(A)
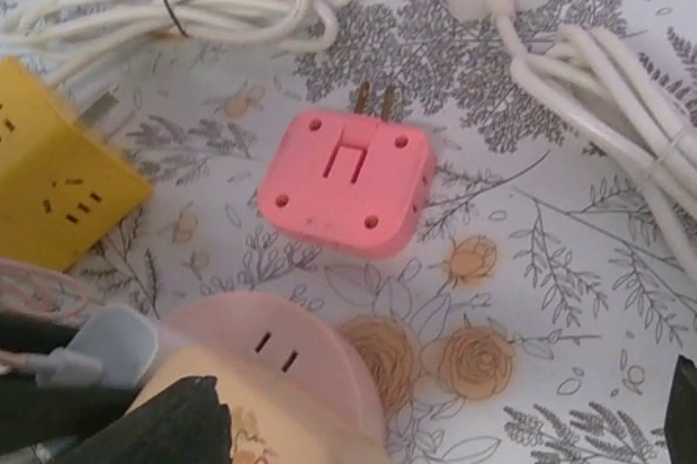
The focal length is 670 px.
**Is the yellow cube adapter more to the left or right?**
left

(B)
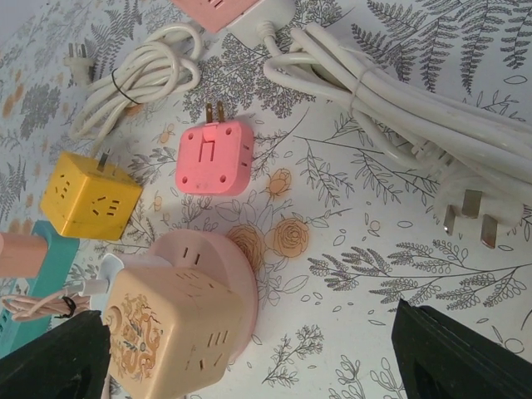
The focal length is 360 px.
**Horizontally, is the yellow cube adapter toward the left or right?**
left

